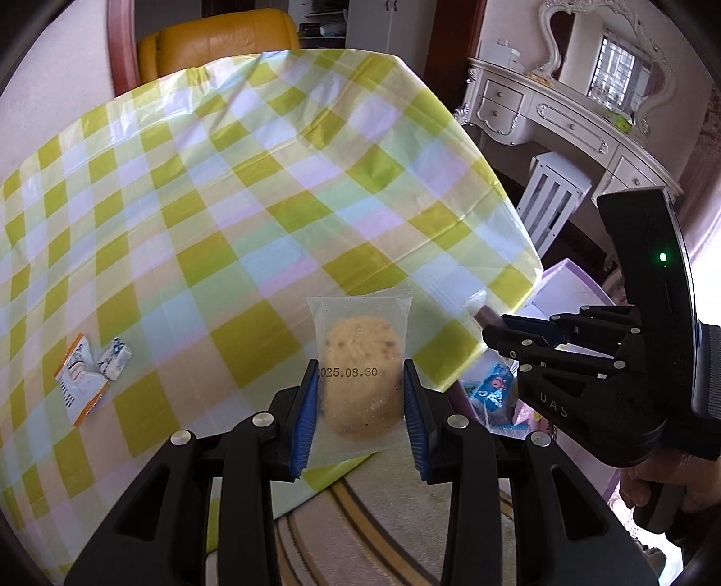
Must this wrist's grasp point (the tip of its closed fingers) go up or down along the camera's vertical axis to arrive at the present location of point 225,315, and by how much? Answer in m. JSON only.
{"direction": "up", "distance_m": 0.022}

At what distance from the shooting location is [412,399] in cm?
9.3

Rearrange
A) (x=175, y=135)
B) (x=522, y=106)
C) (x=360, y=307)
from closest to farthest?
1. (x=360, y=307)
2. (x=175, y=135)
3. (x=522, y=106)

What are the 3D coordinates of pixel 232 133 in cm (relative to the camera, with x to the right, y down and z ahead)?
(-20.5, -26.4, 34.7)

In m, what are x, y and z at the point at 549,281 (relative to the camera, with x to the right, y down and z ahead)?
(0.304, -0.030, 0.376)

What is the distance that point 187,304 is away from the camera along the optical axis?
209 millimetres

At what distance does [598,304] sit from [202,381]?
1.677ft

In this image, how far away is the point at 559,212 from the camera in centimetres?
90.0

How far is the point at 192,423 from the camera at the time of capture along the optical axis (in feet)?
0.510

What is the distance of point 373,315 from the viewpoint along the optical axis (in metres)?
0.133

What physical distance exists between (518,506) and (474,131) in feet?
6.169

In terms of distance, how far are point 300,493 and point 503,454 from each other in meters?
0.135

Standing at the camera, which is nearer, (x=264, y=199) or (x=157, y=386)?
(x=157, y=386)

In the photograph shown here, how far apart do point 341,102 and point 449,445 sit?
41.1 centimetres

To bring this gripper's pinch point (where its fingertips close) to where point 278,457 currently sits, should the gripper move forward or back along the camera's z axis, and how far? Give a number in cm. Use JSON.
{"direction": "back", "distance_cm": 6.6}

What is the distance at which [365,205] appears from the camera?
301 mm

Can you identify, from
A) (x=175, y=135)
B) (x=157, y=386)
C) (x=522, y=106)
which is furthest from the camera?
(x=522, y=106)

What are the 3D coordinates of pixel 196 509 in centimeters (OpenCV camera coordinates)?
(-4.3, 5.4, 4.7)

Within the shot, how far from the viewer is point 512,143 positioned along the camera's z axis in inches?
40.80

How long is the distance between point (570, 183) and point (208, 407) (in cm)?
122.5

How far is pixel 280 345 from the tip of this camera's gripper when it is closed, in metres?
0.091

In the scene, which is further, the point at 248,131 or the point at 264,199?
the point at 248,131

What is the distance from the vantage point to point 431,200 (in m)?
0.307

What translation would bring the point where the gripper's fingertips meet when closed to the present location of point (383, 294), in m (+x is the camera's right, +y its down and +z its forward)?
(0.019, -0.040, 0.102)

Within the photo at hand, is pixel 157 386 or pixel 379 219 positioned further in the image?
pixel 379 219

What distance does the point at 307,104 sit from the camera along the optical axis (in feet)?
1.141

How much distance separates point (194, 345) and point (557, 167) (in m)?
1.271
